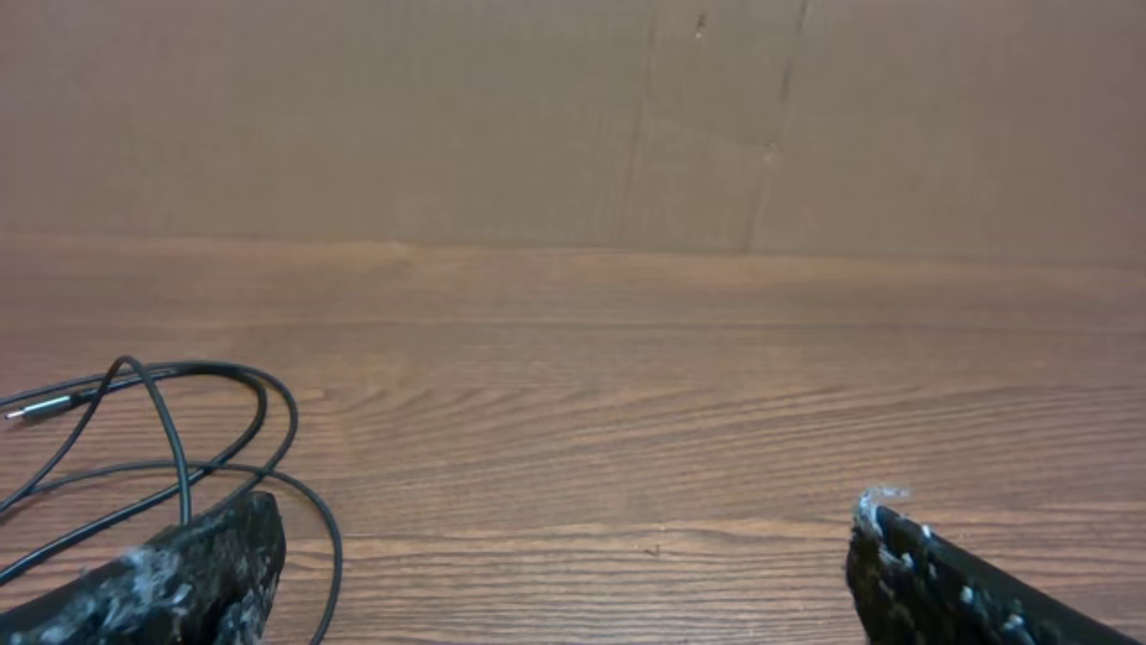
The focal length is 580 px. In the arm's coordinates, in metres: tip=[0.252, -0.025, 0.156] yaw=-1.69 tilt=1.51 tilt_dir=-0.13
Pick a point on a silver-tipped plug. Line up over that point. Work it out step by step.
Silver-tipped plug: pixel (36, 411)
Spot straight below the gripper: below the image
Gap right in the image ≈ -0.294 m
Gap up in the image ≈ 0.196 m
Image right, in the arm's axes = (cos(yaw), sin(yaw)) = (cos(-1.69), sin(-1.69)) = (-0.119, -0.993)
Image up, in the arm's axes = (-sin(yaw), cos(yaw)) = (0.993, -0.119)
Move = gap right · image right + gap up · image up = -0.294 · (-0.119, -0.993) + 0.196 · (0.993, -0.119) = (0.230, 0.269) m
Target = tip + move = (0.252, -0.025) + (0.230, 0.269) = (0.482, 0.244) m
Distance to move = √(0.230² + 0.269²) = 0.354 m
Lined up to begin with (within 0.02 m)? 0.354 ≥ 0.02, so no
